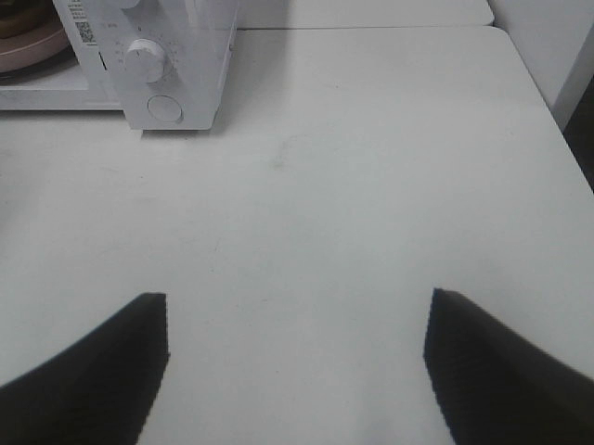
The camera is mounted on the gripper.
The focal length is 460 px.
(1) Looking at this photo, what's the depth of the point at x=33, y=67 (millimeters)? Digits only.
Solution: 539
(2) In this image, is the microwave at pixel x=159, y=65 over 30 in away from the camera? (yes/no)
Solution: no
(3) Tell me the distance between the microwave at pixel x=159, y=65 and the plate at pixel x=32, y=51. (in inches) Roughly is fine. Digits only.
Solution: 7
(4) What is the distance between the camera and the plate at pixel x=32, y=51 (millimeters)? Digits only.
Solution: 520
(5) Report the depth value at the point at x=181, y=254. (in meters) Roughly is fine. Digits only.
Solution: 0.43
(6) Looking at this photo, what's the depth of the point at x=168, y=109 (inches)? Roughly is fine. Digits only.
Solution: 20
